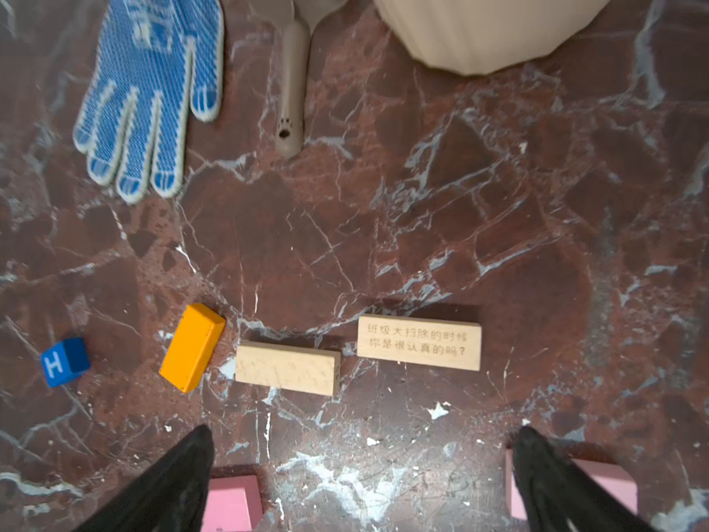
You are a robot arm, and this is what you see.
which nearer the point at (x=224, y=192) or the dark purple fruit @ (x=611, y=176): not in view
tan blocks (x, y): (x=287, y=368)
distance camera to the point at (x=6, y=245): 12.1 inches
